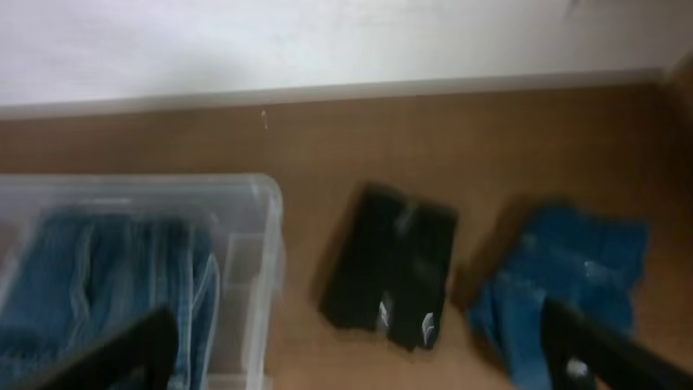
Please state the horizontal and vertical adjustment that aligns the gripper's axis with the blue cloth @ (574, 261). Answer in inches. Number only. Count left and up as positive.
[-10, -6]
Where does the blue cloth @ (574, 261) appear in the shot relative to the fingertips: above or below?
above
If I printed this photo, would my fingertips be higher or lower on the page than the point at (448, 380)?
higher
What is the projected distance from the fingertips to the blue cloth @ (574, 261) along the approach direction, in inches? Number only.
10
